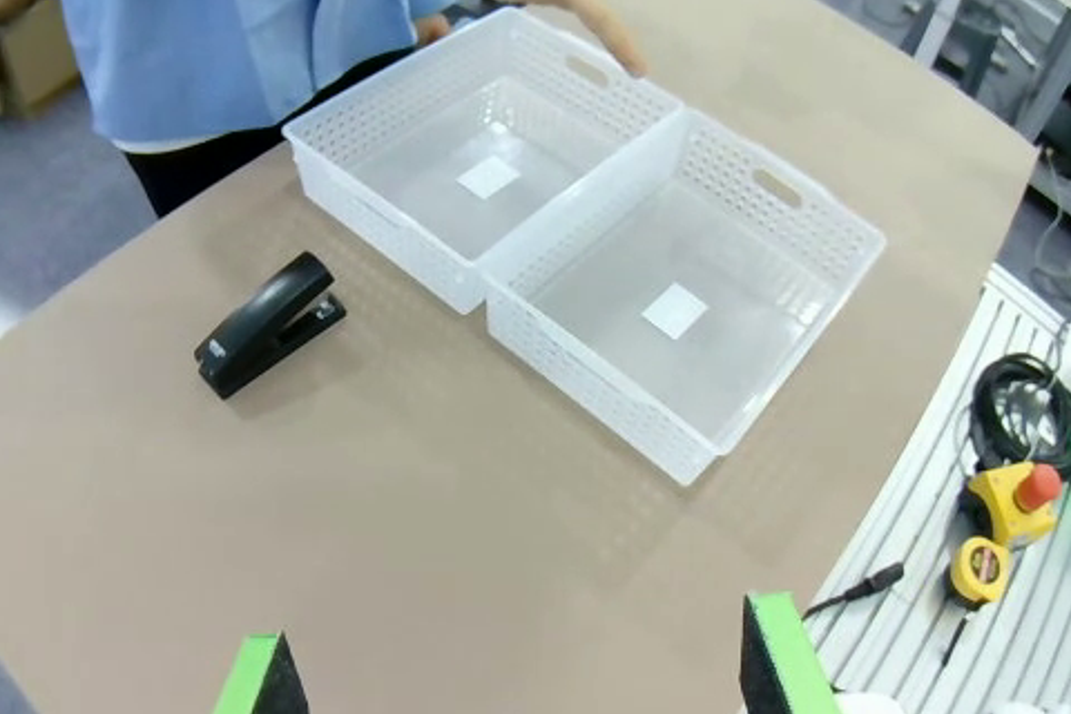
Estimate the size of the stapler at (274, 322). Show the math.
Physical size ≈ 11.7 cm
Endpoints: (205, 380), (332, 276)
Apparent size = √((332 − 205)² + (380 − 276)²) = 164 px
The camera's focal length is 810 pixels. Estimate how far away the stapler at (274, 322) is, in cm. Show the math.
Depth = focal length × physical size / apparent size = 810 × 11.7 / 164 = 57.8 cm
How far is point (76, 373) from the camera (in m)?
0.581
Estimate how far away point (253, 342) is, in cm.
56.1
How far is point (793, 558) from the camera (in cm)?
54.1
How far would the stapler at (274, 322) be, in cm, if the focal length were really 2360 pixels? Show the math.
Depth = focal length × physical size / apparent size = 2360 × 11.7 / 164 = 168.4 cm
